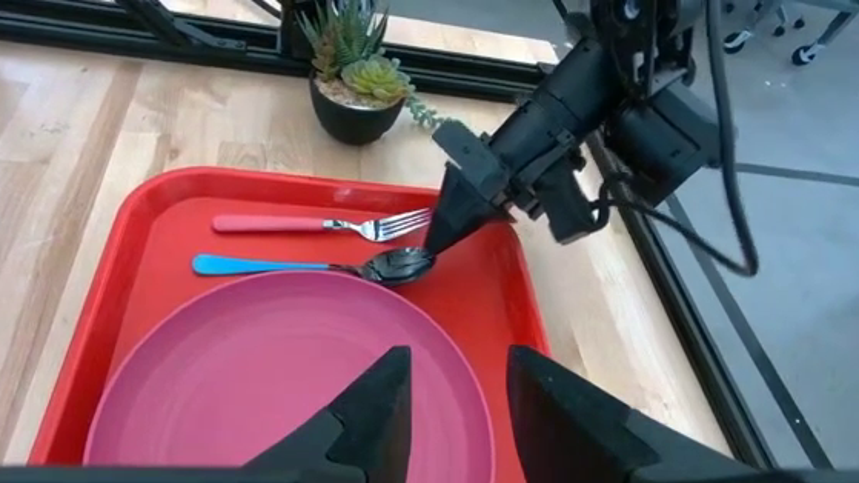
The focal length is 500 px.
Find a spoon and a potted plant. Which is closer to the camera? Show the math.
Spoon: pixel (398, 266), depth ≈ 42.4 cm
Potted plant: pixel (361, 86), depth ≈ 48.6 cm
Compare the depths: 42.4 < 48.6
Closer: spoon
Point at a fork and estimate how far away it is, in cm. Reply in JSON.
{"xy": [381, 229], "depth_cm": 46.4}
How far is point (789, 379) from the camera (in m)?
1.63
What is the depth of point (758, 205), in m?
2.20
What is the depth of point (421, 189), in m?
0.49
